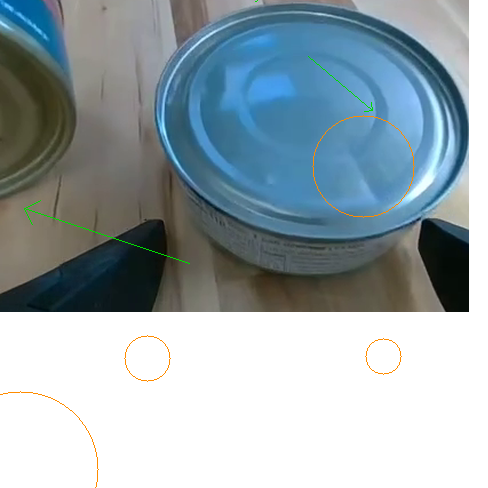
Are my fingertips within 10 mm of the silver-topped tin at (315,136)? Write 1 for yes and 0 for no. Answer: 0
